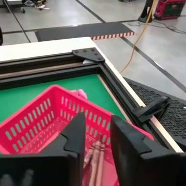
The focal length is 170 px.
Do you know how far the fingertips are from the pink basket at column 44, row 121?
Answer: 14.2 cm.
